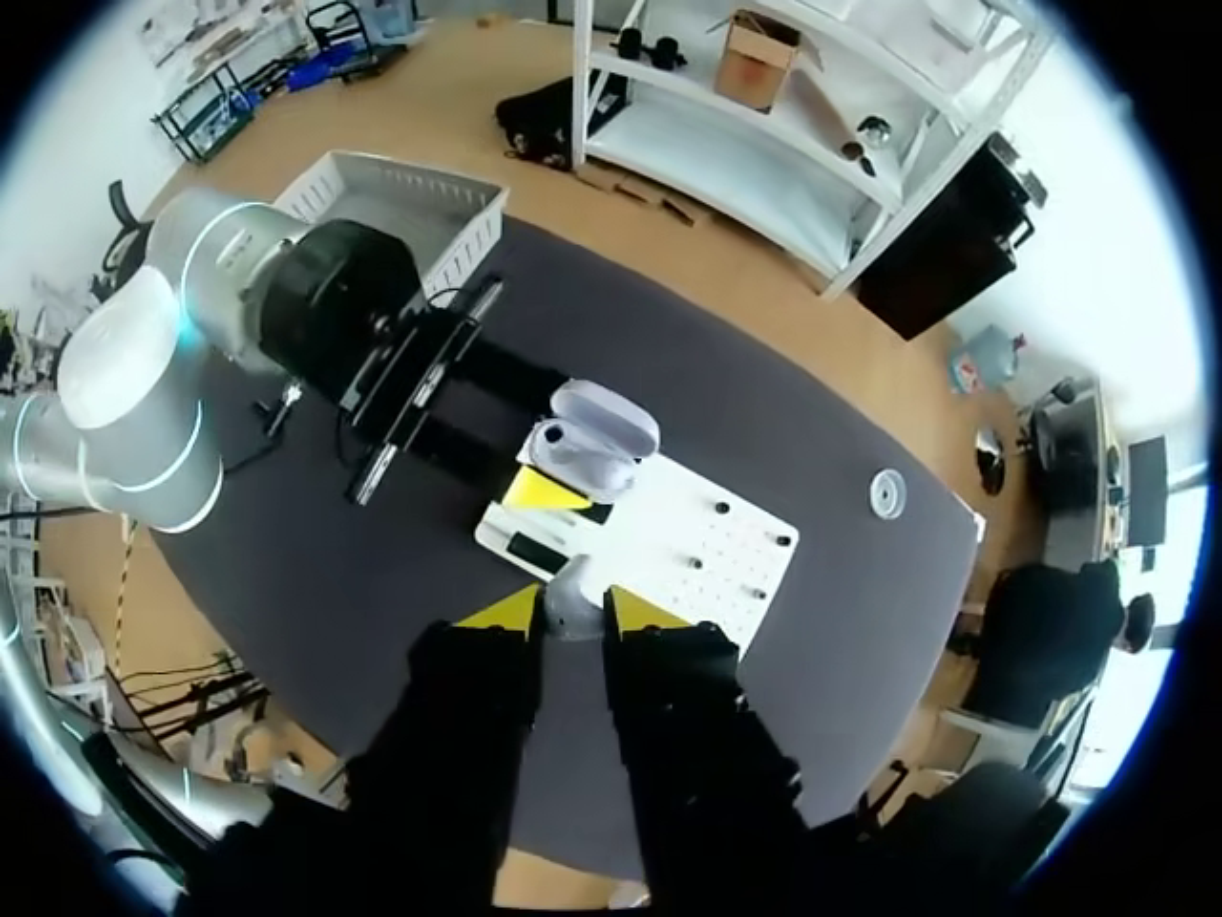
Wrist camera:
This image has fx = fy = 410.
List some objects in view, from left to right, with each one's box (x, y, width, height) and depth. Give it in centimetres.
- white plastic basket: [275, 151, 233, 155], 44.3 cm
- white pegboard plate: [475, 455, 323, 198], 37.1 cm
- black backpack: [495, 76, 131, 96], 125.0 cm
- white metal shelf: [586, 90, 271, 189], 125.3 cm

